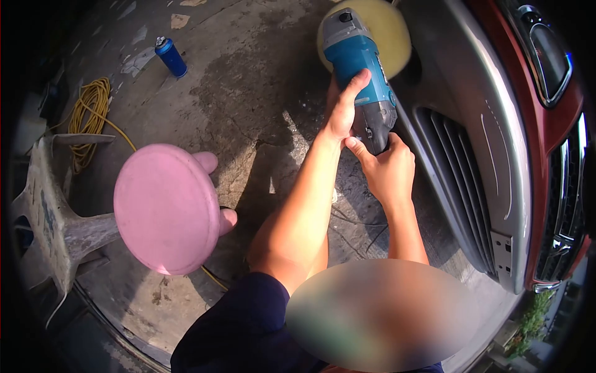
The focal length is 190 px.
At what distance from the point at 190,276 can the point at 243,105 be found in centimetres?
68.0

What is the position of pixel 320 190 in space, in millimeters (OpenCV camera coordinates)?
(27, 1, 325)

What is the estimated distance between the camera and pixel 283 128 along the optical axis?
0.637 meters

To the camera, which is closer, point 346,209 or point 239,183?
point 239,183

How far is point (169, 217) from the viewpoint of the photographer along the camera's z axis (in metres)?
0.316

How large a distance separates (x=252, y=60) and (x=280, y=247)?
26.01 inches

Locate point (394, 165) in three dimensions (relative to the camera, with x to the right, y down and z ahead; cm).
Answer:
(13.5, -3.7, 26.4)

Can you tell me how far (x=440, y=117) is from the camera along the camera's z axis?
342 mm

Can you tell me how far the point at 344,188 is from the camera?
2.292 feet

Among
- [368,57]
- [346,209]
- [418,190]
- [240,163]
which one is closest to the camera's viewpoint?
[368,57]

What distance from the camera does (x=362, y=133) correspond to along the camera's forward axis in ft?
0.970

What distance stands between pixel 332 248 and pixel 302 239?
0.485m

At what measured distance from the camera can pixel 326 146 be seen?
12.17 inches

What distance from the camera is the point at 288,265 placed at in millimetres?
296

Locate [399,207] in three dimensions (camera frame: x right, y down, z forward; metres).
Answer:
(0.144, 0.026, 0.264)

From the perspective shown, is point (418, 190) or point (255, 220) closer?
point (255, 220)

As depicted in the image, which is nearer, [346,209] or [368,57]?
[368,57]

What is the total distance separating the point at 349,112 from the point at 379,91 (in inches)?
2.35

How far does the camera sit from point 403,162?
0.263 meters

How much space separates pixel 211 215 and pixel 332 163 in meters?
0.247

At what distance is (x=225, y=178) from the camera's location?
60.2 centimetres

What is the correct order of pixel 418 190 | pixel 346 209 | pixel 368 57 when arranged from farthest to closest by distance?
pixel 418 190 > pixel 346 209 > pixel 368 57

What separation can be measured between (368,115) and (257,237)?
1.206 ft
